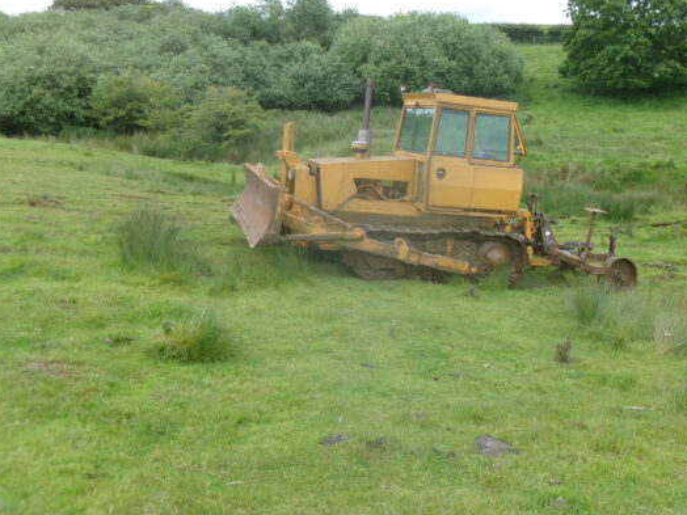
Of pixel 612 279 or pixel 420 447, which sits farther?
pixel 612 279

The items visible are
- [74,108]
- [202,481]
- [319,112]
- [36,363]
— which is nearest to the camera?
[202,481]

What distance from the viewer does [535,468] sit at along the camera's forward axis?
174 inches

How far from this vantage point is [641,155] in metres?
22.6

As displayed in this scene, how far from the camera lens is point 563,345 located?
22.3 feet

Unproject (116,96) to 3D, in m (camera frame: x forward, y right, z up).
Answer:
(24.54, -8.32, 5.90)

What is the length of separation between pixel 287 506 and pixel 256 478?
1.16ft

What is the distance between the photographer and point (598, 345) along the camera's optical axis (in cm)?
727

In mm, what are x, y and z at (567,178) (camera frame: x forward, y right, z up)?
(19733, 6596, 2322)

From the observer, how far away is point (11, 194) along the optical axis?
38.2 feet

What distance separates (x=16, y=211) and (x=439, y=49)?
93.9ft

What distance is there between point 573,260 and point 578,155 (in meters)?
14.0

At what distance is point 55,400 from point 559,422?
12.1 feet

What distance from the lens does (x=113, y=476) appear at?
3936 mm

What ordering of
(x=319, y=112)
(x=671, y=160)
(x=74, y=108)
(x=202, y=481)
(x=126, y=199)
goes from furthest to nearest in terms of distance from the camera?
(x=319, y=112) > (x=74, y=108) > (x=671, y=160) > (x=126, y=199) > (x=202, y=481)

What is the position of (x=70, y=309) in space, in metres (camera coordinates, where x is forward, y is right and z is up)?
(6.46, -2.61, -0.50)

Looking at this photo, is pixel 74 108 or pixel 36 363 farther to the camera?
pixel 74 108

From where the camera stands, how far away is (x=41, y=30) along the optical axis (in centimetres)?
3218

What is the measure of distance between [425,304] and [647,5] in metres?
35.6

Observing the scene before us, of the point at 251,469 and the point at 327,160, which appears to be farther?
the point at 327,160

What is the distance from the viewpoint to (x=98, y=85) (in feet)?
82.8

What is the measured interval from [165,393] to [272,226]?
4003mm

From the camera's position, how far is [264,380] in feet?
18.2
